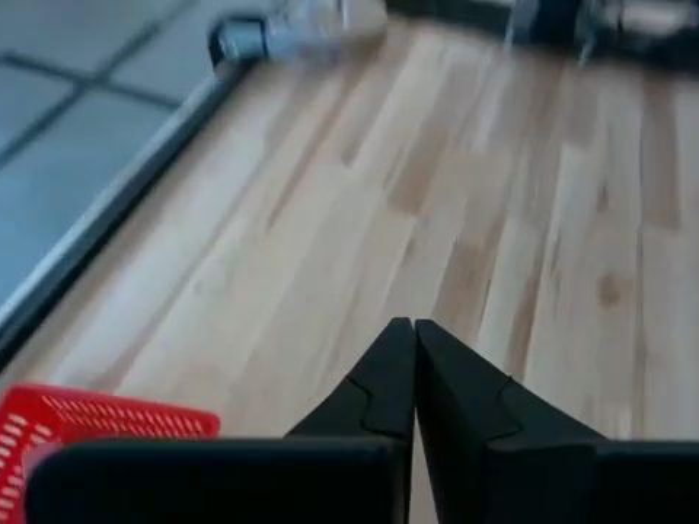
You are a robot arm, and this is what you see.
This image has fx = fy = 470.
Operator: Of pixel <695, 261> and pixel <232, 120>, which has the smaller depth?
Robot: Pixel <695, 261>
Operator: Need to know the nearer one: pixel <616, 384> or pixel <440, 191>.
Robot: Pixel <616, 384>
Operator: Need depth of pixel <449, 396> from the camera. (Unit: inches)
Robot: Approximately 2.9 inches
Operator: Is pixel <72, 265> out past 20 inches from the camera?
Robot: No
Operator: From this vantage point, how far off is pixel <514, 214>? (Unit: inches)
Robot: Approximately 19.1 inches
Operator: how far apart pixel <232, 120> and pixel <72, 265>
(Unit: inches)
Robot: Approximately 9.7 inches
